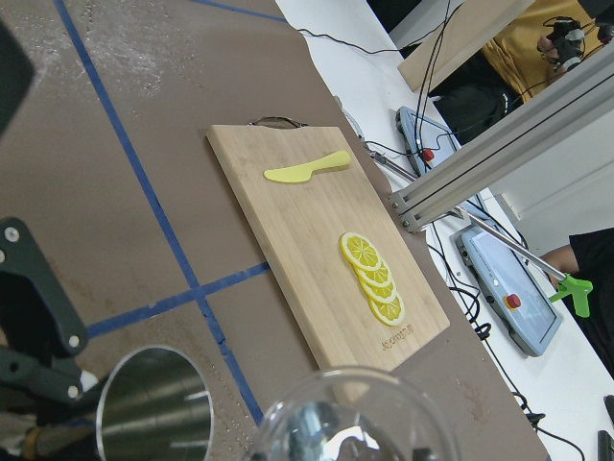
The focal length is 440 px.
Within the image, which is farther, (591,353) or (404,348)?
(591,353)

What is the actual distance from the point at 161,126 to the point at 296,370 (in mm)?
289

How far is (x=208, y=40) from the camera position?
23.65 inches

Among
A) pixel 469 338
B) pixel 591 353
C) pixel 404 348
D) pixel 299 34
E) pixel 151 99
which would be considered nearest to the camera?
pixel 151 99

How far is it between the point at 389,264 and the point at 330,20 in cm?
83.0

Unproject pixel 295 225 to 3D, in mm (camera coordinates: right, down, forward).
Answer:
(-15, -4, 503)

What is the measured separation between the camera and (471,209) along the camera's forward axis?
104.9cm

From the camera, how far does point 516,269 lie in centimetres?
105.1

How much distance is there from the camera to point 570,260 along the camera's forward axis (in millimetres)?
1423

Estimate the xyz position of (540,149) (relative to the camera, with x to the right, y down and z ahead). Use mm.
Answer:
(282, -97, 538)

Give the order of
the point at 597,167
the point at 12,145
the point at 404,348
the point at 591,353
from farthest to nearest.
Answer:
1. the point at 597,167
2. the point at 591,353
3. the point at 404,348
4. the point at 12,145

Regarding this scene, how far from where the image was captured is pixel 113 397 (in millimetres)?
157

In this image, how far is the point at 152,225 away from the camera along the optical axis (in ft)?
1.332

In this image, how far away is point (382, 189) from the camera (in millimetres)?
678

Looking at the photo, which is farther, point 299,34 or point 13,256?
point 299,34

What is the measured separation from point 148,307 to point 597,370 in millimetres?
1199

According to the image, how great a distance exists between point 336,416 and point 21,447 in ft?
0.503

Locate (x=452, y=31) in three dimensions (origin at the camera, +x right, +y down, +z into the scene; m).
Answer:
(0.385, -0.528, 1.182)

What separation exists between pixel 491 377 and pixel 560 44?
1171 millimetres

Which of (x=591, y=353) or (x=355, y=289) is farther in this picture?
(x=591, y=353)

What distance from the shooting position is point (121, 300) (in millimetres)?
355

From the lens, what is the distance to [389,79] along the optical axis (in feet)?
3.986

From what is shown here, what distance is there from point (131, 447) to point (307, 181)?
0.422 meters
